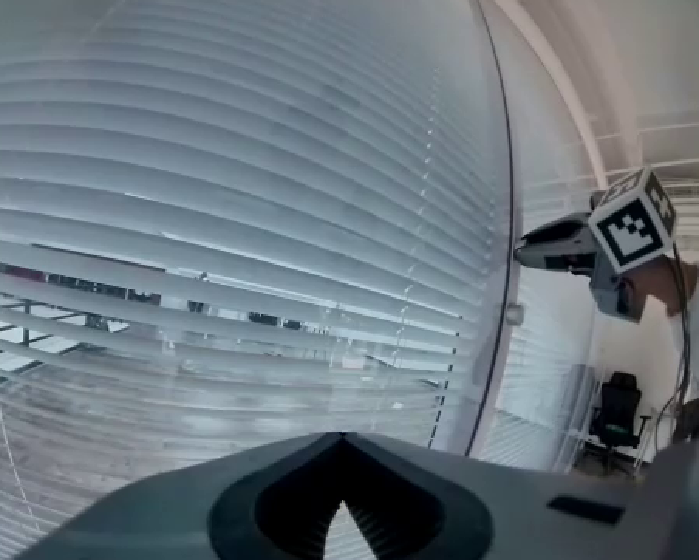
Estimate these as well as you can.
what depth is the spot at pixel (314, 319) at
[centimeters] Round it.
Somewhere near 19 cm.
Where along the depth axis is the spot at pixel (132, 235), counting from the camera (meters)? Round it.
Its depth is about 0.12 m.
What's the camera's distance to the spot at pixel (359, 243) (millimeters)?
About 213 mm from the camera.
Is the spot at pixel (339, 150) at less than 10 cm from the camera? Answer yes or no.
No
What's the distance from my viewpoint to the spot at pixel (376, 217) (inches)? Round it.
It's 9 in away.
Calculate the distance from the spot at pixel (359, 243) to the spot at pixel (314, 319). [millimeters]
Approximately 80 mm.
